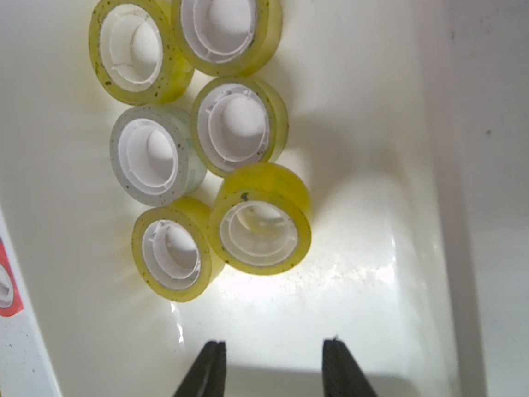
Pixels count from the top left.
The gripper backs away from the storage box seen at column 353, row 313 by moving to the left.
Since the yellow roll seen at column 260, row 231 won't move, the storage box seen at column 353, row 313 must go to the left in the image to meet it.
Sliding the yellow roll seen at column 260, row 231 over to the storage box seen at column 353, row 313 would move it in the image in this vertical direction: down.
